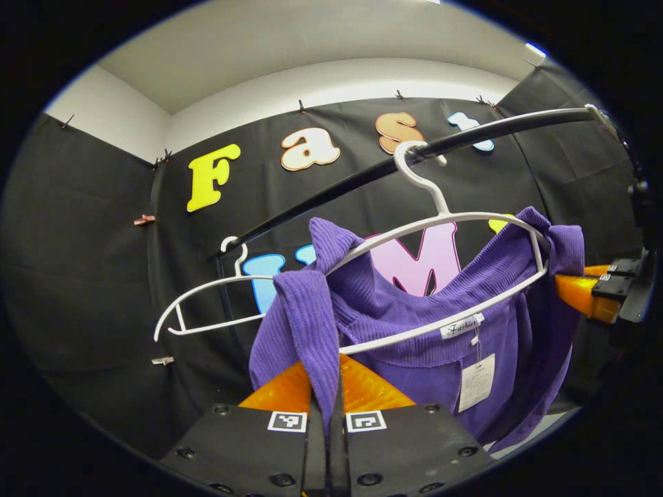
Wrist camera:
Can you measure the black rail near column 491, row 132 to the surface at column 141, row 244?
around 115.0 centimetres

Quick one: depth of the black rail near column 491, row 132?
around 12.7 centimetres

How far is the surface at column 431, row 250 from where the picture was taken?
around 66.9 centimetres

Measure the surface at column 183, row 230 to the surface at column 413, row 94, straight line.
around 141.4 centimetres

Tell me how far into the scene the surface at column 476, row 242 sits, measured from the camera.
around 66.9 centimetres

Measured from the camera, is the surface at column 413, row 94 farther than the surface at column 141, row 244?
yes

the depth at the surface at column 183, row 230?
around 77.5 centimetres

